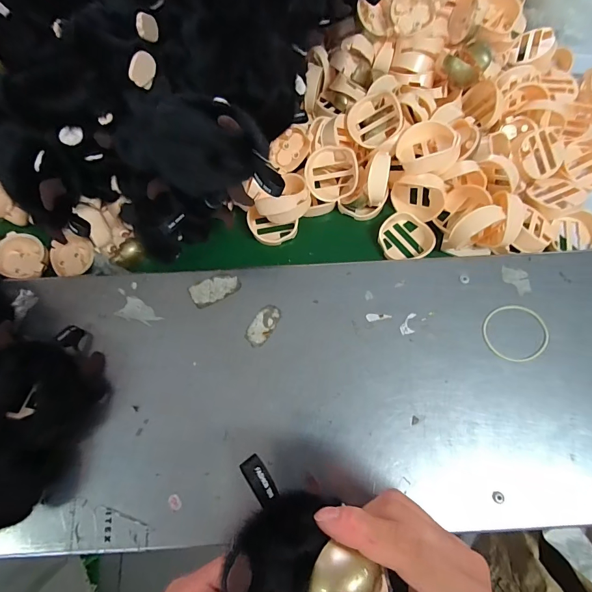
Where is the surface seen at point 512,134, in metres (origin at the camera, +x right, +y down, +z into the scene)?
(0.256, -0.190, 0.428)

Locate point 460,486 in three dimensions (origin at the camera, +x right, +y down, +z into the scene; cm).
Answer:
(13.6, 15.7, 29.9)

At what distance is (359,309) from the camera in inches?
13.80

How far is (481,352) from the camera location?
334mm

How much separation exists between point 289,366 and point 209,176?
17.8 centimetres

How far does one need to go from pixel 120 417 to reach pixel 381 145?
0.37 m

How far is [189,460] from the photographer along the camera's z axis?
0.31 metres

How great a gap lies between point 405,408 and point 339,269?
0.470 ft

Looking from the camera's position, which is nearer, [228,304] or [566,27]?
[228,304]

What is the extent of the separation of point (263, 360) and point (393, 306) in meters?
0.14

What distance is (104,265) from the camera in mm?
391

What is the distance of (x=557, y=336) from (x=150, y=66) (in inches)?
16.89

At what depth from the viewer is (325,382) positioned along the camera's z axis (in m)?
0.33

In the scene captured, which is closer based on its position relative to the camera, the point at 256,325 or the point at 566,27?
the point at 256,325

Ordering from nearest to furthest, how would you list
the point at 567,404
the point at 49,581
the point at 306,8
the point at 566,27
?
the point at 567,404 < the point at 306,8 < the point at 566,27 < the point at 49,581

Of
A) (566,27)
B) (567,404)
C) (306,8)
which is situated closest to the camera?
(567,404)

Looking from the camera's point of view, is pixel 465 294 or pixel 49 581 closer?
pixel 465 294

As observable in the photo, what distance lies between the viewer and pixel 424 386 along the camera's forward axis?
1.066ft

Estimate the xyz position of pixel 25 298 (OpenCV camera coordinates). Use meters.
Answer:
(-0.266, 0.002, 0.357)

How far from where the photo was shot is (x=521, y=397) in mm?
322

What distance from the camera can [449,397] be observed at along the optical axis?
1.055 ft

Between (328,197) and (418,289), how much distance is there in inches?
5.47

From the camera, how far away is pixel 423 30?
402 millimetres
